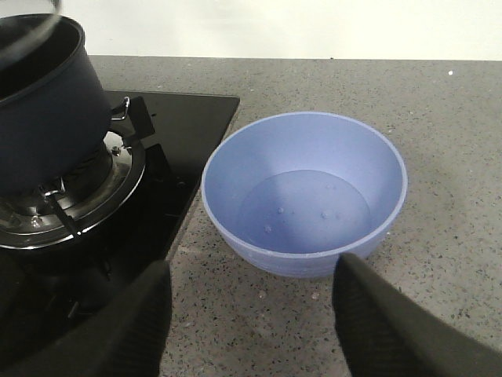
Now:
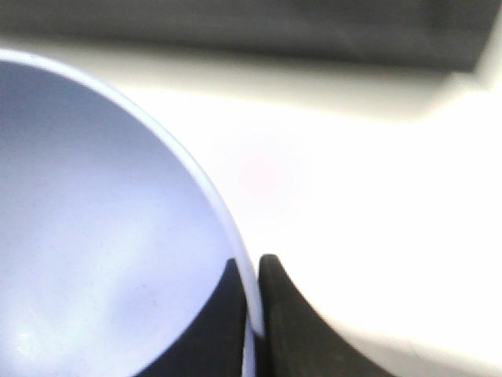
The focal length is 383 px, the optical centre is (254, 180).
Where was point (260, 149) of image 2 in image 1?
out of view
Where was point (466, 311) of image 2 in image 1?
out of view
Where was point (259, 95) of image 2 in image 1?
out of view
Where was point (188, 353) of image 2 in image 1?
on the gripper
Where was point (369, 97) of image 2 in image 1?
out of view
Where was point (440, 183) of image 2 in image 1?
out of view
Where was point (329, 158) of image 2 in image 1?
out of view
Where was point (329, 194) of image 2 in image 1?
out of view
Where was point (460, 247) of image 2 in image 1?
out of view
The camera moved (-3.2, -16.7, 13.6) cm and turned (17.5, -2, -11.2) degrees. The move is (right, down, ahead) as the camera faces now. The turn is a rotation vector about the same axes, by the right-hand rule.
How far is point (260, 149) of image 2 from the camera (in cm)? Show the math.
Match in image 1: out of view, so can't triangulate
Depth ≈ 37.6 cm
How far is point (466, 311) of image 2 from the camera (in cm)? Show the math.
Match in image 1: out of view, so can't triangulate
Depth ≈ 37.5 cm
